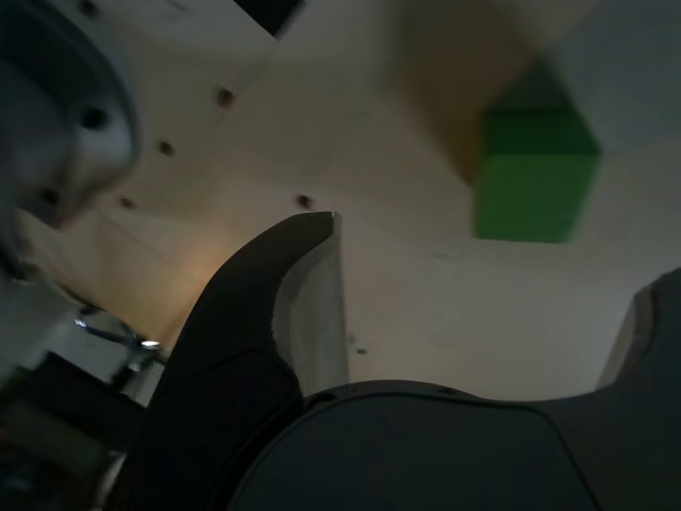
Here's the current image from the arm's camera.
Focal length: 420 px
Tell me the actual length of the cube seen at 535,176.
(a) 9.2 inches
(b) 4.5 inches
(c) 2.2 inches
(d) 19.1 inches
c
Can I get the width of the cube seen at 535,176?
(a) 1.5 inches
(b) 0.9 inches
a
